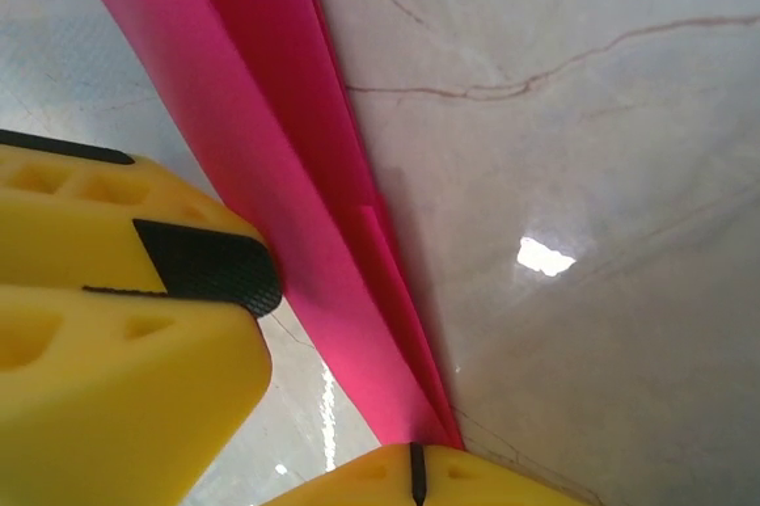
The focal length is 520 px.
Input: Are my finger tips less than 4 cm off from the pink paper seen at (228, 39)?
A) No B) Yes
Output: A
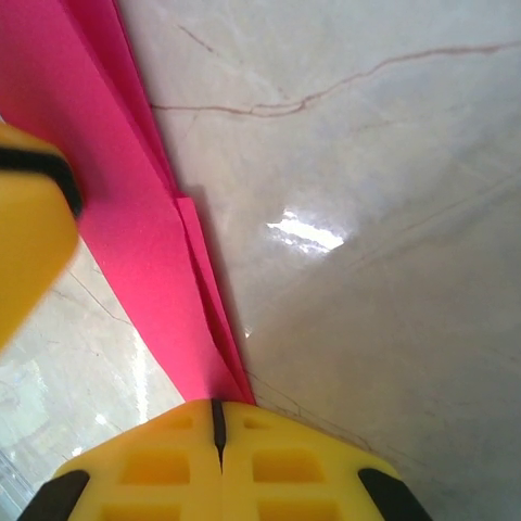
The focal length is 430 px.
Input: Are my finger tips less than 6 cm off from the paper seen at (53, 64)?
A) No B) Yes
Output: A
